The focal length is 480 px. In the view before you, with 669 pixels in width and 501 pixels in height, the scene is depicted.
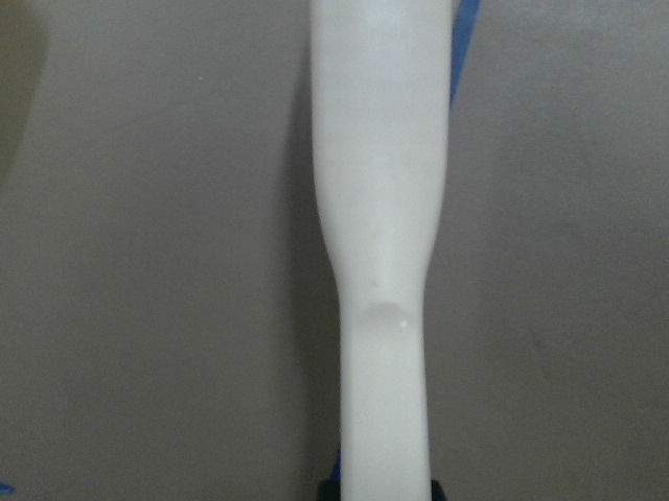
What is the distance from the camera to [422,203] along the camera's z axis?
14.4 cm

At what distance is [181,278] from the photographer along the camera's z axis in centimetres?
26.5

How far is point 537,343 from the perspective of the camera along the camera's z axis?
231 millimetres

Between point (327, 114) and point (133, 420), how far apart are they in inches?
8.38

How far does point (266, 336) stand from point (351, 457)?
128 millimetres

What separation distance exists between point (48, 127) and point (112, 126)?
41mm

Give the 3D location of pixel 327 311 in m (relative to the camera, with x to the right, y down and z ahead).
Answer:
(-0.004, 0.032, 0.250)

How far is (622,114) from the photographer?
0.743 feet

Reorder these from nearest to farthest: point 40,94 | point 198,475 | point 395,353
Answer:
point 395,353, point 198,475, point 40,94

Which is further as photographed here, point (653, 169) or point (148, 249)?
point (148, 249)

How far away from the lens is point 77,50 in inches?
10.95

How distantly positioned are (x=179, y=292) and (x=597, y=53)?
24.3 cm

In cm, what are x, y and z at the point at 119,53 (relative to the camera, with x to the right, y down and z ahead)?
(-12.2, -11.1, 27.3)

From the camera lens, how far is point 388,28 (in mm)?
143

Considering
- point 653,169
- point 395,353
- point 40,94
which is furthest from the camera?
point 40,94

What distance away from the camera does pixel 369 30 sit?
0.14m

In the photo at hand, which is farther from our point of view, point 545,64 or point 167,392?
point 167,392

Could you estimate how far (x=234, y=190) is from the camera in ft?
0.85

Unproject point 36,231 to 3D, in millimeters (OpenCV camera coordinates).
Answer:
(-175, -10, 281)

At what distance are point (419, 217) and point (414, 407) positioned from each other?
55 millimetres

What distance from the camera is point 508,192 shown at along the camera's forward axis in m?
0.23

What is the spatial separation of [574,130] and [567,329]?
0.10 m
